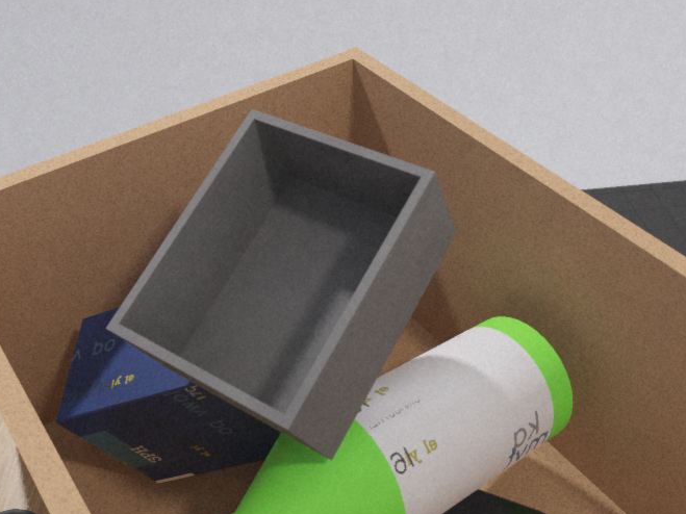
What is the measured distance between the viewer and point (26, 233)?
394 mm

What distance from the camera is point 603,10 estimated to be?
2.661 meters

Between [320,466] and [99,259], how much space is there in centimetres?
18.6

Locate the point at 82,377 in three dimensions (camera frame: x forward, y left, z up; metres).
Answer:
(0.396, 0.131, -0.061)

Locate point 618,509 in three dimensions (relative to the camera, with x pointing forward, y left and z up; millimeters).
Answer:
(426, -151, -138)

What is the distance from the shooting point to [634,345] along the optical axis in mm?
364

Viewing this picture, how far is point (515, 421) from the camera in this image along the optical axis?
364 millimetres

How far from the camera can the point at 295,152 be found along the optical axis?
1.140 ft

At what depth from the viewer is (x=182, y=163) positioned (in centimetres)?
42.8

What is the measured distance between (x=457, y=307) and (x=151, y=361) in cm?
19.2

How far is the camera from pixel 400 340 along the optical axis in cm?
51.9

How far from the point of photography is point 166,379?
367 mm

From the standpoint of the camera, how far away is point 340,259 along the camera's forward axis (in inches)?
13.84

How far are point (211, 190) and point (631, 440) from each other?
0.799 ft

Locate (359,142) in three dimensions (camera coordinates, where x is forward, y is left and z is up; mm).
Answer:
(494, -11, 73)

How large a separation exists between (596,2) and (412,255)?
269.6cm
